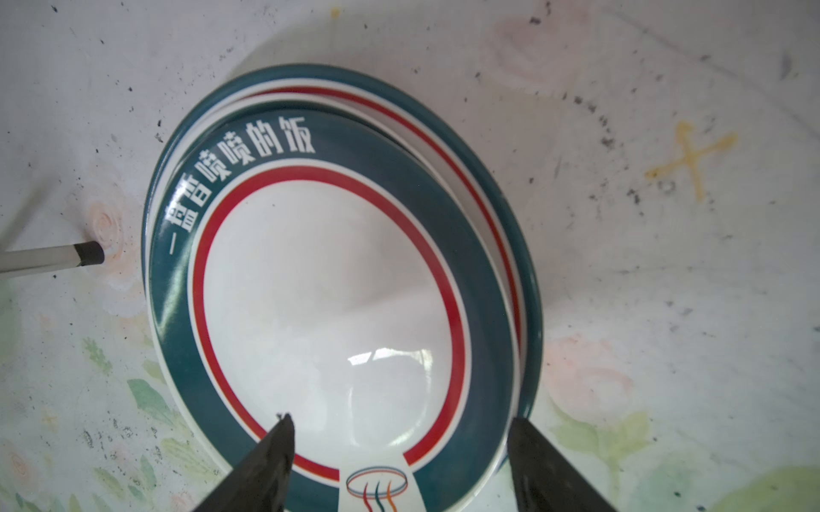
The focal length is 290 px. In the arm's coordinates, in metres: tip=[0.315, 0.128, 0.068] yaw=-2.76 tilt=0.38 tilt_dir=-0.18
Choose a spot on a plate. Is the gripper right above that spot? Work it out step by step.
Plate: pixel (329, 310)
Spot straight below the gripper: (424, 372)
Gap right in the image: about -0.050 m
Gap up in the image: about 0.019 m
Image right, in the arm's axes = (cos(yaw), sin(yaw)) = (cos(-2.76), sin(-2.76)) = (-0.928, -0.372)
Image up, in the arm's axes = (-sin(yaw), cos(yaw)) = (0.372, -0.928)
Move = gap right * image right + gap up * image up = -0.050 * (-0.928, -0.372) + 0.019 * (0.372, -0.928) = (0.053, 0.001) m
Target = tip + move = (0.315, 0.128) + (0.053, 0.001) = (0.368, 0.129) m
Length of the move = sqrt(0.053^2 + 0.001^2) = 0.053 m
Lined up (within 0.02 m)? 0.053 >= 0.02, so no
